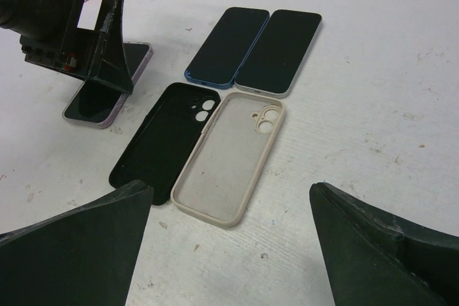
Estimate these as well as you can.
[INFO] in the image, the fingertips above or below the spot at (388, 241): above
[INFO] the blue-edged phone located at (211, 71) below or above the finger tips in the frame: above
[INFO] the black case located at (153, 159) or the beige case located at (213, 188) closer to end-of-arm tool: beige case
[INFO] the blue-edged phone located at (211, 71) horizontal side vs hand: left
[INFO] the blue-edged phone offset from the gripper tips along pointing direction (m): 0.228
